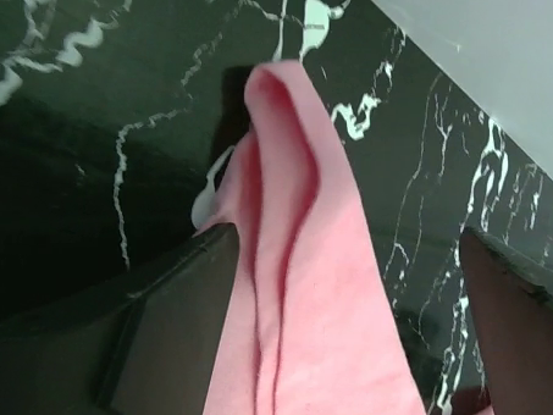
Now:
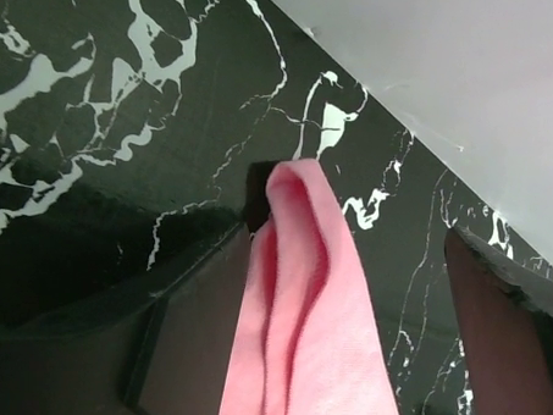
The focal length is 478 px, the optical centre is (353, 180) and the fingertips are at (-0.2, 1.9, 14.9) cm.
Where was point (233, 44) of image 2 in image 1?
out of view
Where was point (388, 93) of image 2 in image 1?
out of view
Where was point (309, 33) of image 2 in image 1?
out of view
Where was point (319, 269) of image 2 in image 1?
[308, 182]
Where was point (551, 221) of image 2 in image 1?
[547, 126]
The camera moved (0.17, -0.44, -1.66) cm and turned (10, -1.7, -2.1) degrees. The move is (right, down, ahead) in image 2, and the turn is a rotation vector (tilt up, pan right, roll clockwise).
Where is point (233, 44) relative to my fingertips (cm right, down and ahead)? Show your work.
Match in image 1: out of view, so can't triangulate
Estimated depth: about 16.4 cm
Right of the camera = (x - centre x) * depth / focal length = (233 - 353) * 16.4 / 478 = -4.1 cm
Down from the camera = (y - centre y) * depth / focal length = (44 - 180) * 16.4 / 478 = -4.7 cm
From the fingertips = (right, down, depth) - fingertips = (-4.1, -4.7, 16.4) - (-0.2, 1.9, 14.9) = (-3.9, -6.6, 1.5) cm
Between the fingers? no
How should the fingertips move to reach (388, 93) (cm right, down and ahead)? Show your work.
Match in image 1: out of view, so can't triangulate
Estimated depth: about 21.0 cm
Right of the camera = (x - centre x) * depth / focal length = (388 - 353) * 21.0 / 478 = 1.5 cm
Down from the camera = (y - centre y) * depth / focal length = (93 - 180) * 21.0 / 478 = -3.8 cm
From the fingertips = (right, down, depth) - fingertips = (1.5, -3.8, 21.0) - (-0.2, 1.9, 14.9) = (1.7, -5.7, 6.1) cm
Between the fingers? no
